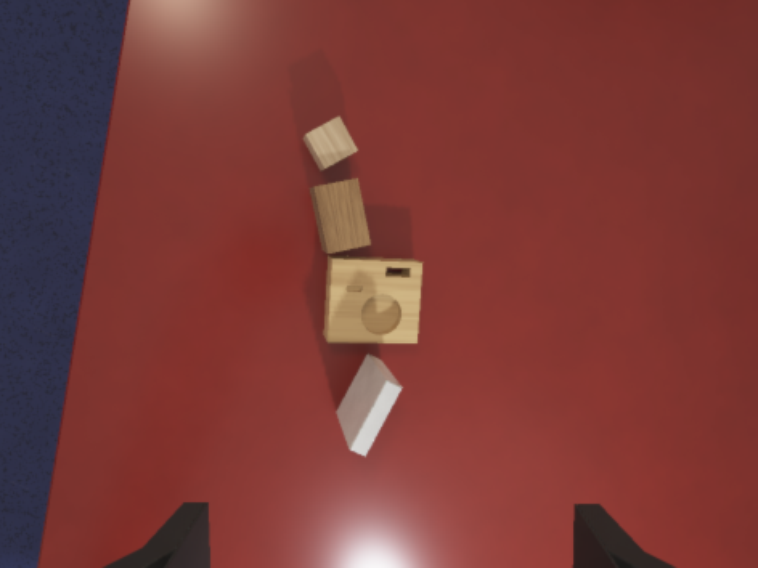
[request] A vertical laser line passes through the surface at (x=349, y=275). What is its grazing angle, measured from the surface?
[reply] 90 degrees.
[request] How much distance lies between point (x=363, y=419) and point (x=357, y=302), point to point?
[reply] 0.09 meters.
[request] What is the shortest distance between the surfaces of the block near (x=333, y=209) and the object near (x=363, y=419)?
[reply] 0.09 meters.
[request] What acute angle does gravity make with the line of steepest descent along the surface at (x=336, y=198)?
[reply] 90 degrees.
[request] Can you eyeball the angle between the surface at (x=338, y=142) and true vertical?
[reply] 90 degrees.
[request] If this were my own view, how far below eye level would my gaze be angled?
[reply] 76 degrees.
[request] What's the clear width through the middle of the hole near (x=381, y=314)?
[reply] 0.03 meters.
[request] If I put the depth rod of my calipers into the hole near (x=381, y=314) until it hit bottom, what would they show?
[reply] 0.01 meters.
